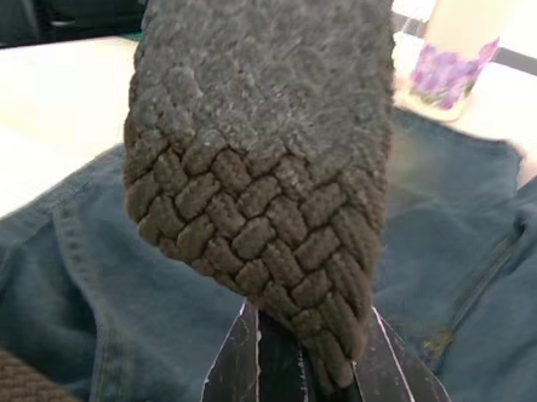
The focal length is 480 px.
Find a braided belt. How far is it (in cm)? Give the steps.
Location: (258, 131)
Edge pixels: (125, 162), (387, 170)
Span in the image = sqrt((387 - 125)^2 + (170 - 162)^2) = 262 px
Physical span ≈ 3.8 cm
Distance from the camera = focal length * physical span / span in the image = 480 * 3.8 / 262 = 7.0 cm
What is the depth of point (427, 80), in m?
0.444
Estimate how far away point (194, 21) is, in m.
0.073
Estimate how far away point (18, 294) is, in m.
0.210
